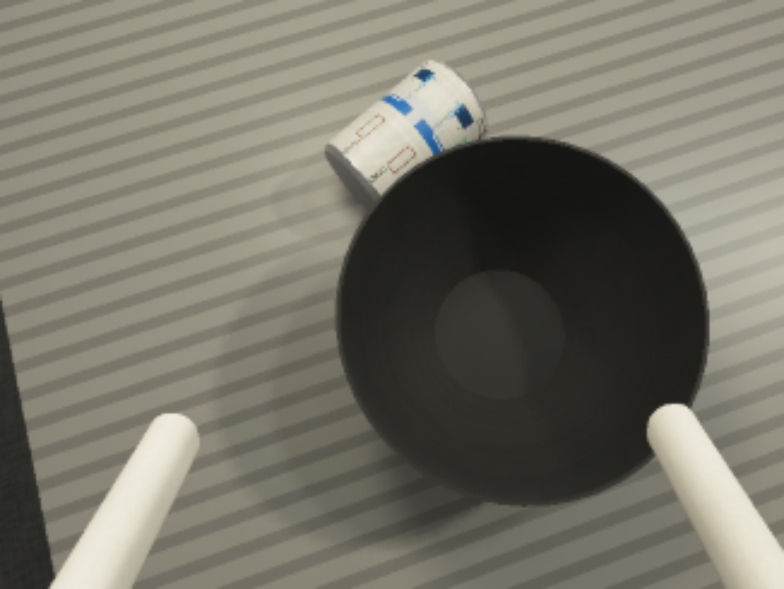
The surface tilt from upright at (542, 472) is 21 degrees.
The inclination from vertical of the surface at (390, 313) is 38 degrees.
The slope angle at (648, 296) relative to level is 66 degrees.
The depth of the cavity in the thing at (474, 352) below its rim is 11.3cm.
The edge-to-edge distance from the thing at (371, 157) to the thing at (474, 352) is 2.1cm.
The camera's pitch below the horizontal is 78 degrees.
